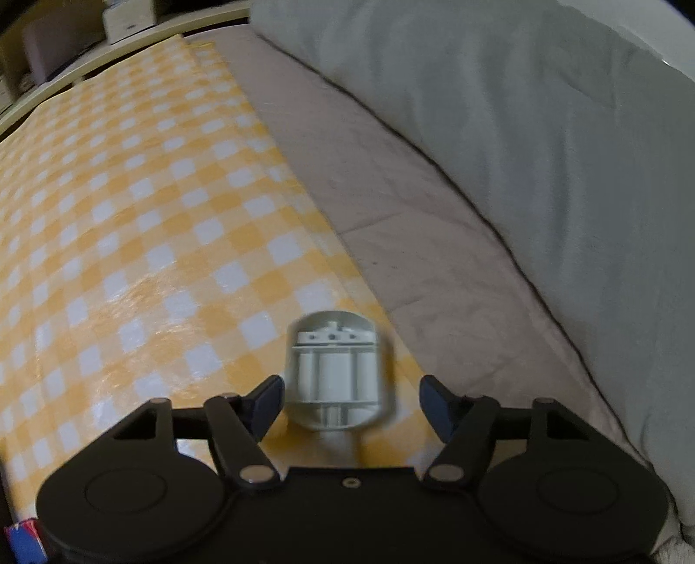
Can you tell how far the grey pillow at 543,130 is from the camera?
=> 16.8 centimetres
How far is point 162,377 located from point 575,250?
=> 26.3 centimetres
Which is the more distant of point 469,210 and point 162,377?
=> Point 469,210
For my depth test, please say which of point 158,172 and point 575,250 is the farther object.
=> Point 158,172
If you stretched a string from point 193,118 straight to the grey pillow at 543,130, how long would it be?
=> 29.9 centimetres
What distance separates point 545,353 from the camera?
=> 19.7 centimetres
